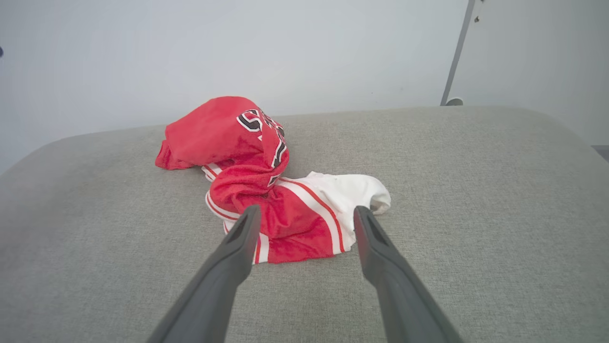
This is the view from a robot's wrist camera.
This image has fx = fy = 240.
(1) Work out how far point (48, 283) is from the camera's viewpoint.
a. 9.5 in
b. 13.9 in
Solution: a
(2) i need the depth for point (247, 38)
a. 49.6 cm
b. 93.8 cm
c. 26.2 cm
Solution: a
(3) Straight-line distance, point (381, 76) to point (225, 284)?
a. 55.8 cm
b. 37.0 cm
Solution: a
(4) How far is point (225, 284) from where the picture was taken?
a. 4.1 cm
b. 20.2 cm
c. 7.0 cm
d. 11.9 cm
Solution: c
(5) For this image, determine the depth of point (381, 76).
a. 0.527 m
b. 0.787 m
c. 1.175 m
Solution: a
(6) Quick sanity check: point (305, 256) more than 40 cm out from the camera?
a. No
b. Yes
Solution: a
